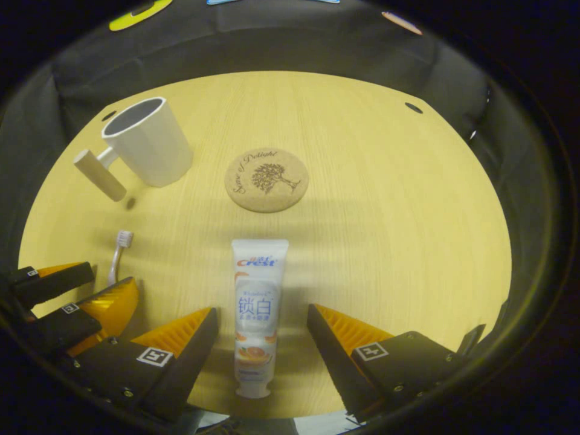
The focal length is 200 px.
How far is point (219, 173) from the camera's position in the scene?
20.1 cm

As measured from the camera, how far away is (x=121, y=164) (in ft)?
0.670

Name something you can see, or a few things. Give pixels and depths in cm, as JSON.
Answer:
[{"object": "coaster", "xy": [266, 179], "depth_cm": 19.2}, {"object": "toothpaste", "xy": [257, 314], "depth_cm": 12.3}]

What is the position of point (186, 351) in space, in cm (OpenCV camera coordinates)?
(-5.1, 8.1, 6.8)

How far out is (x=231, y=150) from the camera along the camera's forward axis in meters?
0.220

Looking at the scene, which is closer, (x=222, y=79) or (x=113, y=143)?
(x=113, y=143)

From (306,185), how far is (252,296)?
0.129 meters

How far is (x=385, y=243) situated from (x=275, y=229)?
0.111 metres

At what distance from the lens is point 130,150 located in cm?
11.9

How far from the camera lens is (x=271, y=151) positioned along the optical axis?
209 mm

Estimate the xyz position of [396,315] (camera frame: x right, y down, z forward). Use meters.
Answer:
(0.108, 0.103, 0.145)

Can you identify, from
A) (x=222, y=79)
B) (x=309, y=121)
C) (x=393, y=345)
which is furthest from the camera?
(x=222, y=79)

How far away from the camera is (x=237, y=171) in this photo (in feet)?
0.639

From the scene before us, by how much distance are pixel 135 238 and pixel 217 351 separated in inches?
6.07

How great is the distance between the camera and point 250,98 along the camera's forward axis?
30.0 centimetres

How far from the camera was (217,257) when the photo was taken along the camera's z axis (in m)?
0.160

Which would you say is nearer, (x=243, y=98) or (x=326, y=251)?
(x=326, y=251)

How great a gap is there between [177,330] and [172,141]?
0.612 ft
